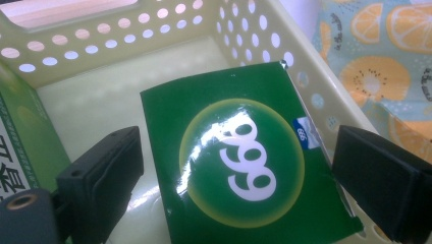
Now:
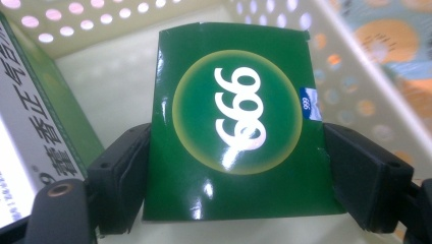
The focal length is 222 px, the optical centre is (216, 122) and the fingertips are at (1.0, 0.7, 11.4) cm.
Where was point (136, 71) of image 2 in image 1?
[121, 101]
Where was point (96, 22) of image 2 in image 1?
[81, 53]
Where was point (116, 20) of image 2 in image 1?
[102, 51]
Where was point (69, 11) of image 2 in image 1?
[52, 43]
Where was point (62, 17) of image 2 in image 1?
[45, 48]
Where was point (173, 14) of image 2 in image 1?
[163, 44]
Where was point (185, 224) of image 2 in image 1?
out of view
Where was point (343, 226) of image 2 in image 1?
out of view
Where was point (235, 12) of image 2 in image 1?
[223, 44]
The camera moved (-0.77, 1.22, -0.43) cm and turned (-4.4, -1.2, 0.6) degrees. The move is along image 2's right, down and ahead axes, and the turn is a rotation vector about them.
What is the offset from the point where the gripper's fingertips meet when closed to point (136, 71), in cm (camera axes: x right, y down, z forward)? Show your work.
Same point in image 1: (121, 101)
Lens distortion: small
Without the rotation = (121, 101) rotated by (4.4, 1.2, -0.6) degrees = (125, 85)
Shift in y = 85 - 71 = 14 px
Pixels from centre = 85 - 122 = -37 px
Depth = (focal length · move down - pixels from centre · move ahead) / shift = (222 · 1.22 - (-37) · (-0.43)) / 14 = (270.84 - 15.91) / 14 = 254.93 / 14 = 18.2 cm
Right of the camera = (x - centre x) · depth / focal length = (136 - 216) · 18.2 / 222 = -6.6 cm
Down from the camera = (y - centre y) · depth / focal length = (71 - 122) · 18.2 / 222 = -4.2 cm
Offset = (right, down, depth) - fingertips = (-6.6, -4.2, 18.2) - (1.0, 0.7, 11.4) = (-7.6, -4.9, 6.8) cm
Would the fingertips close on that exact spot? no
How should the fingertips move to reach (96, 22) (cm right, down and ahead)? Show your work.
Same point in image 1: (81, 53)
Lens distortion: small
Without the rotation = (81, 53) rotated by (4.4, 1.2, -0.6) degrees = (83, 36)
Shift in y = 36 - 22 = 14 px
Pixels from centre = 36 - 122 = -86 px
Depth = (focal length · move down - pixels from centre · move ahead) / shift = (222 · 1.22 - (-86) · (-0.43)) / 14 = (270.84 - 36.98) / 14 = 233.86 / 14 = 16.7 cm
Right of the camera = (x - centre x) · depth / focal length = (96 - 216) · 16.7 / 222 = -9.0 cm
Down from the camera = (y - centre y) · depth / focal length = (22 - 122) · 16.7 / 222 = -7.5 cm
Offset = (right, down, depth) - fingertips = (-9.0, -7.5, 16.7) - (1.0, 0.7, 11.4) = (-10.0, -8.2, 5.3) cm
Would the fingertips close on that exact spot? no
